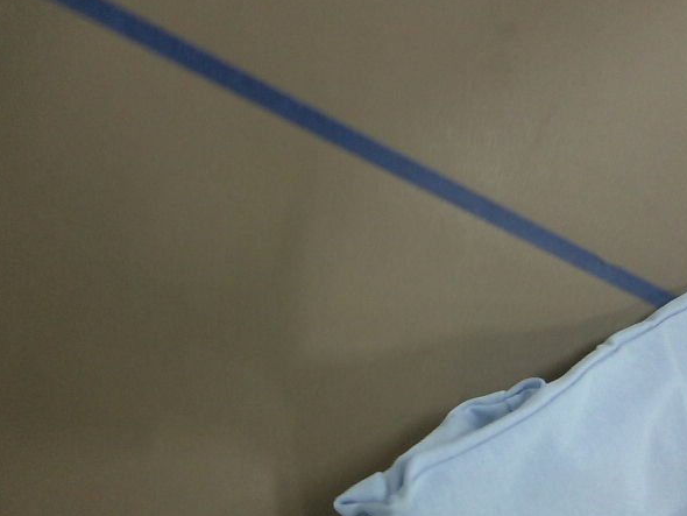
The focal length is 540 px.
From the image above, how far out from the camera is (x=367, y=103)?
215 mm

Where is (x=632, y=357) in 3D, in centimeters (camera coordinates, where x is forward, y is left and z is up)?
(23.5, -12.6, -4.3)

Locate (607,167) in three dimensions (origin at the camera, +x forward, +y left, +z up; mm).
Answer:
(250, -122, 42)

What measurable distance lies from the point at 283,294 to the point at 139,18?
0.110 m

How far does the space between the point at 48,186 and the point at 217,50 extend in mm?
76

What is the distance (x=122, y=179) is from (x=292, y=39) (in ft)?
0.273

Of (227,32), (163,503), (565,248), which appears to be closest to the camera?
(163,503)

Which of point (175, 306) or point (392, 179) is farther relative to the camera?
point (392, 179)

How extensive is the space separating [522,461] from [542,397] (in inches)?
1.01

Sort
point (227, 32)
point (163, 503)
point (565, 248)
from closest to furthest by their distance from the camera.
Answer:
point (163, 503) < point (227, 32) < point (565, 248)

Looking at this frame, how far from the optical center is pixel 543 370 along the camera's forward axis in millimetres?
225

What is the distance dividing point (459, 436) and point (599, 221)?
120mm

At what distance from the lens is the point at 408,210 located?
0.705 ft

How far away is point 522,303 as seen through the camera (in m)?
0.226

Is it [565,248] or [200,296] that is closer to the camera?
[200,296]

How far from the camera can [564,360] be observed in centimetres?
22.9

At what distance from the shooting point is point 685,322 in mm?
248

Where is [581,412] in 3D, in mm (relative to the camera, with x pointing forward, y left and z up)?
(221, -97, -63)

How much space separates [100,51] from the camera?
18.6 cm

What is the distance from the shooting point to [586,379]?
0.224m

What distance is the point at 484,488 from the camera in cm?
19.9

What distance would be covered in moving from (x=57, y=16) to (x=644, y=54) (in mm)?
261

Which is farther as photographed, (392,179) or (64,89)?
(392,179)
